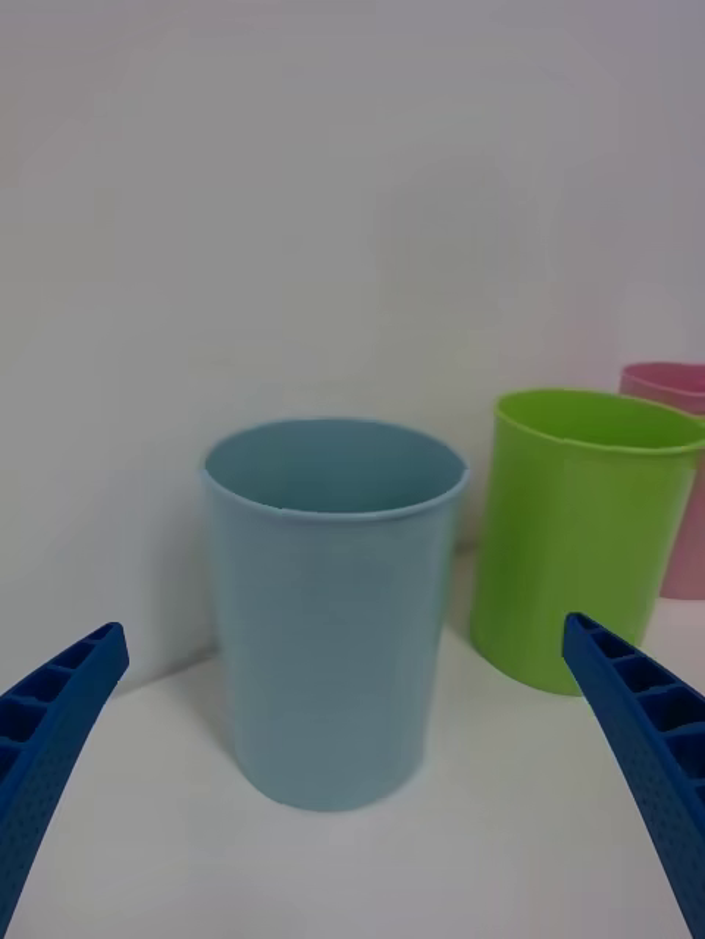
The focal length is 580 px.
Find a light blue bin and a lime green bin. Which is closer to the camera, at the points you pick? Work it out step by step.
Light blue bin: pixel (332, 609), depth ≈ 31.1 cm
Lime green bin: pixel (580, 536), depth ≈ 42.5 cm
Compare the depths: 31.1 < 42.5
Closer to the camera: light blue bin
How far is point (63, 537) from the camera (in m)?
0.402
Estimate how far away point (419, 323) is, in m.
0.510
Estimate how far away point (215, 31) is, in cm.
34.9
